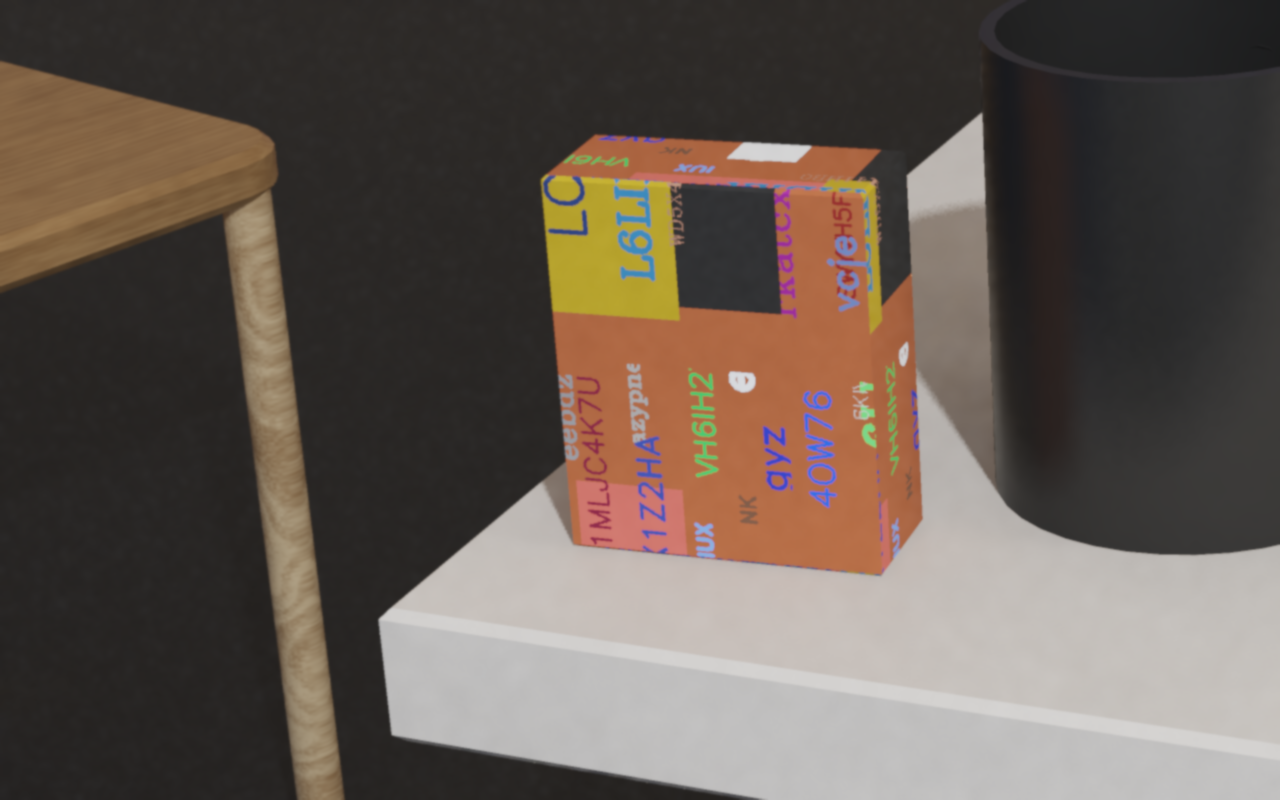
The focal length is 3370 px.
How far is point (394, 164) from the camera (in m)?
3.31
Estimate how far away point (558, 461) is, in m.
2.59
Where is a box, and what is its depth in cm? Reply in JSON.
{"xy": [736, 350], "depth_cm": 66.2}
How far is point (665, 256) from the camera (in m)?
0.66
